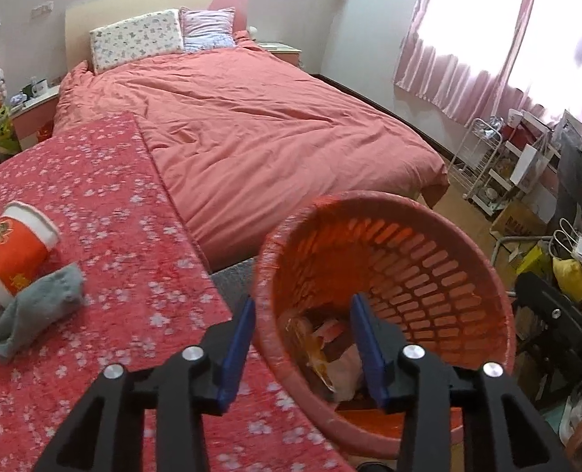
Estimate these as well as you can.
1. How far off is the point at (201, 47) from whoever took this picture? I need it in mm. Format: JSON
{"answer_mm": 1528}
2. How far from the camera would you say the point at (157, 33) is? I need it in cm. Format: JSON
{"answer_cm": 131.4}
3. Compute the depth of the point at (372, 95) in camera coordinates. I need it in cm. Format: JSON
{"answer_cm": 236.5}
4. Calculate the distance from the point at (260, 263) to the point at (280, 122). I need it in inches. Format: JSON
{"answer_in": 31.9}
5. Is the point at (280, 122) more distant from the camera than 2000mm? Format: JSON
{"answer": false}
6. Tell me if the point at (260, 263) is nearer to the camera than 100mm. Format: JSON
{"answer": false}
